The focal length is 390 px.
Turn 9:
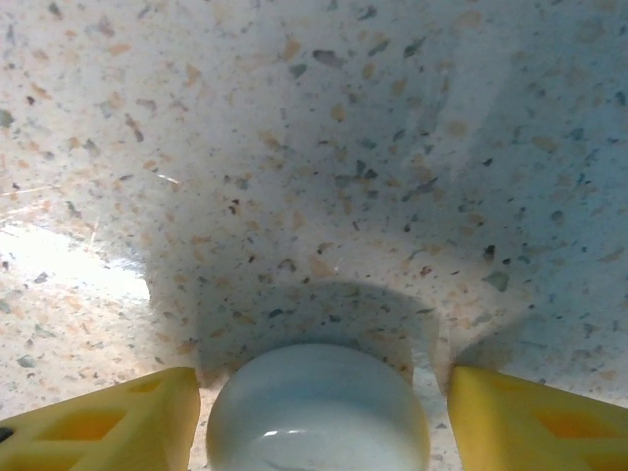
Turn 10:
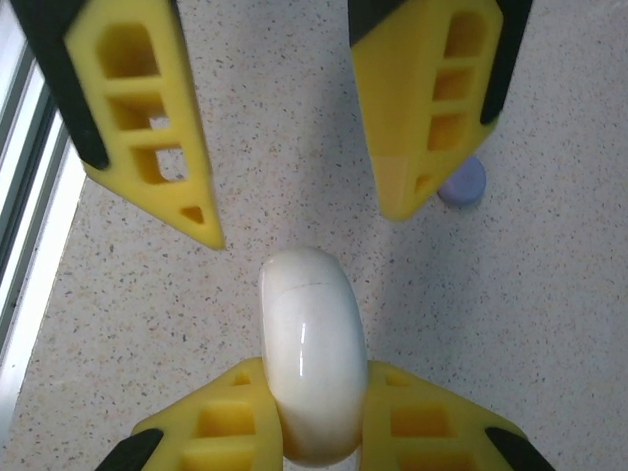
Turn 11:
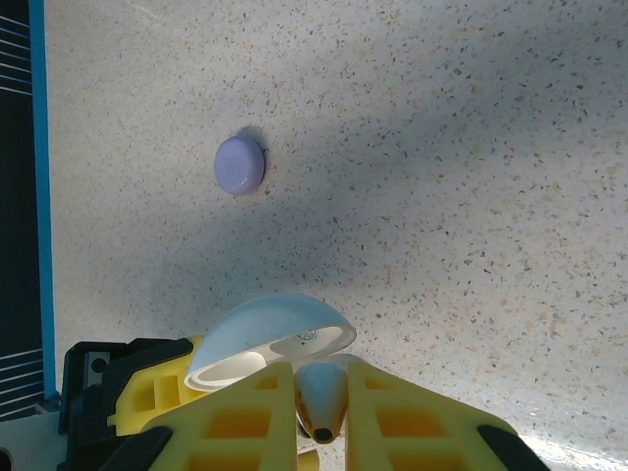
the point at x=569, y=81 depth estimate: 0.199 m.
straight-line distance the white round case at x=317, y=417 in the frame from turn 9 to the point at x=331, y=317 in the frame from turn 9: 0.021 m.
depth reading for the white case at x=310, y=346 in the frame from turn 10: 0.070 m.
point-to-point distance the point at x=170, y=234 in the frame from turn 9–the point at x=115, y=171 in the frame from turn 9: 0.016 m.
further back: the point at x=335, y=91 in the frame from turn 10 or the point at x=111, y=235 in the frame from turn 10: The point at x=335, y=91 in the frame from turn 10.
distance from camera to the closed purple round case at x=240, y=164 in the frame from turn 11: 0.317 m.
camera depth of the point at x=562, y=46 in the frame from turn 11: 0.201 m.
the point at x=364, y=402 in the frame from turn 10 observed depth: 0.072 m.
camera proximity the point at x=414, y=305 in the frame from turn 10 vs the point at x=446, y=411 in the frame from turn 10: The point at x=446, y=411 in the frame from turn 10.
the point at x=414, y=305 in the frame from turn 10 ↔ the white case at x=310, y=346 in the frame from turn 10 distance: 0.301 m.
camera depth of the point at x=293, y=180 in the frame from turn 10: 0.329 m.
